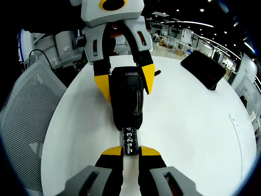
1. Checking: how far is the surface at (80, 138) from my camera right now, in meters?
around 0.127 meters
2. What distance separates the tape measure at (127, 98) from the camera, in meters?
around 0.111 meters
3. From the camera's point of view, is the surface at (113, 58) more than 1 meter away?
no
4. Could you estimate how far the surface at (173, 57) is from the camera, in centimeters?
around 245.5 centimeters
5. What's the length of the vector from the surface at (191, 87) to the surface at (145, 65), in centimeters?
around 20.3 centimeters
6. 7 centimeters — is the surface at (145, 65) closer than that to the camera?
no
